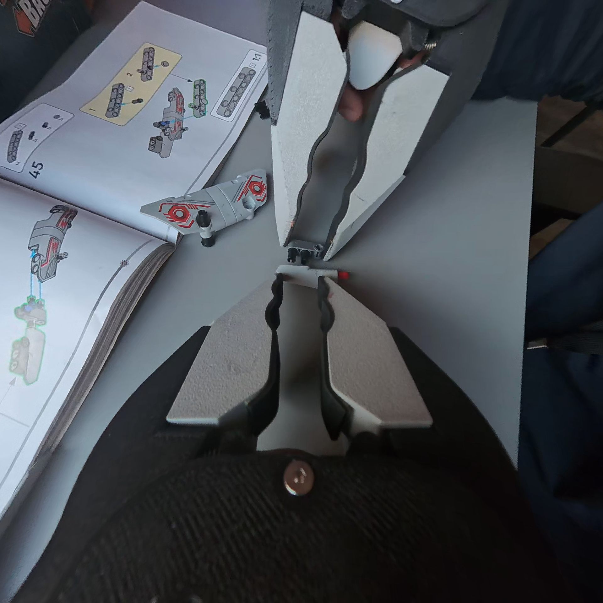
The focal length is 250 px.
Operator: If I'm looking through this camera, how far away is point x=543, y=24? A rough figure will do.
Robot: 18cm.
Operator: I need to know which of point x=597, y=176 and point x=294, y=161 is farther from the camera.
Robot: Point x=597, y=176.
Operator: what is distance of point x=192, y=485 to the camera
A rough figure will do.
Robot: 5cm.
